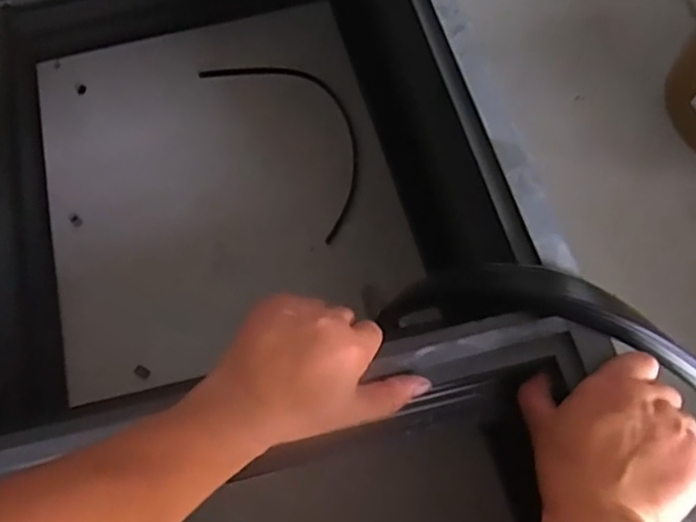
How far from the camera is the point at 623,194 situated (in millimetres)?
962

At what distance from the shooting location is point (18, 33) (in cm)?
95.3

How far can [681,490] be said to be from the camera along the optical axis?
36.3 cm

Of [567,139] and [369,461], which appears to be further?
[567,139]

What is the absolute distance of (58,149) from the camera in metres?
0.939

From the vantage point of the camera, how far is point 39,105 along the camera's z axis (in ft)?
3.217

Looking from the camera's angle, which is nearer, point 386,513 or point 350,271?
point 386,513

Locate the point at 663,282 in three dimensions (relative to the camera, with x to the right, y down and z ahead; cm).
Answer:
(44.6, 3.0, 92.4)

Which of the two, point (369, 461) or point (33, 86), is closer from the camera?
point (369, 461)

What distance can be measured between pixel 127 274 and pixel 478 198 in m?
0.548

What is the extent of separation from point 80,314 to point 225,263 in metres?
0.203

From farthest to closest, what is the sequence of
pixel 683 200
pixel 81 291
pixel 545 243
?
pixel 683 200 → pixel 81 291 → pixel 545 243

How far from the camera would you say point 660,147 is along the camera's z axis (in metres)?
0.971

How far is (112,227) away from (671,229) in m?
0.801

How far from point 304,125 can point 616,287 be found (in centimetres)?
51.5

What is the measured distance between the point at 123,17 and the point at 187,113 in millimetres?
241

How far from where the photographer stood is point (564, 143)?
969 mm

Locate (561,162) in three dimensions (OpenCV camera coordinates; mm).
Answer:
(315, -147, 961)

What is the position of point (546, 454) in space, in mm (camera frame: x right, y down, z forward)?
(123, 120, 402)

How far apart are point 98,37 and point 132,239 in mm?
403

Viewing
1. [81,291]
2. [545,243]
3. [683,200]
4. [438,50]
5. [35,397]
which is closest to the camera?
[545,243]

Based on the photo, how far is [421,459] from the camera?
760 mm

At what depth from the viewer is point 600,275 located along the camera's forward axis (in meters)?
0.947
